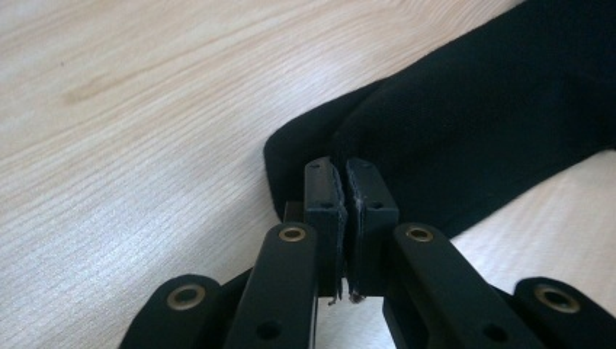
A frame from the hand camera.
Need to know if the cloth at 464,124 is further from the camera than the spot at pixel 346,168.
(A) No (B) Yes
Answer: B
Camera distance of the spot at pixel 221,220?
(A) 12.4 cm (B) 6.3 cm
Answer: A
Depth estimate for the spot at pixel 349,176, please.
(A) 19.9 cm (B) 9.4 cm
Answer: B
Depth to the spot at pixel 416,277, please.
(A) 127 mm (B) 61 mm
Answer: B
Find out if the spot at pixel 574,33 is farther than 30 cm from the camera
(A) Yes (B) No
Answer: B
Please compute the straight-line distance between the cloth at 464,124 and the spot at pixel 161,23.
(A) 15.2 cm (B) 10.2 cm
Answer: A
